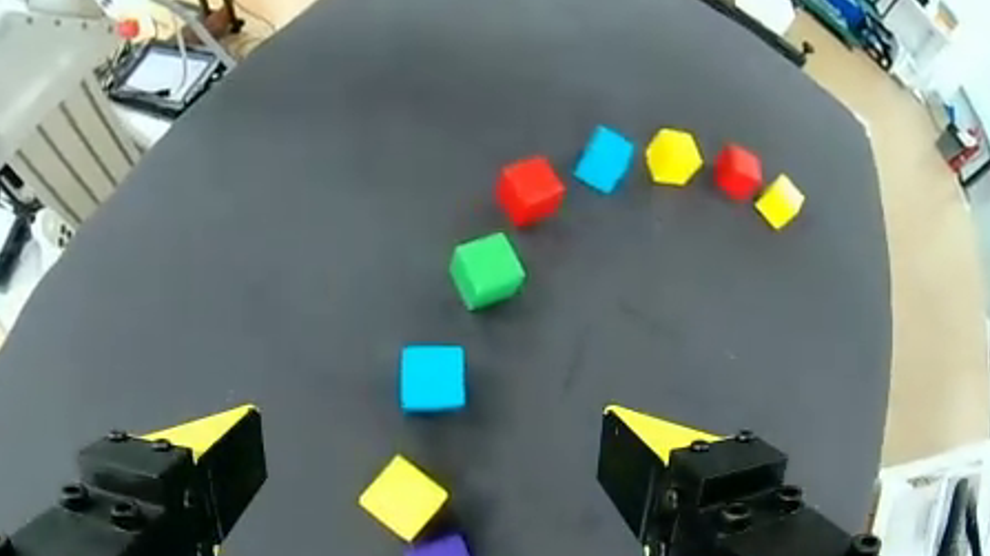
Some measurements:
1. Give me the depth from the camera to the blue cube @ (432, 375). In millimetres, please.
226 millimetres
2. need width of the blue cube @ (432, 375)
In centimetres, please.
3.3 centimetres
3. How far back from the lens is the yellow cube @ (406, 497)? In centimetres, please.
19.6 centimetres
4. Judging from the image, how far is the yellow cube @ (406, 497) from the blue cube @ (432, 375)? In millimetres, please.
62 millimetres
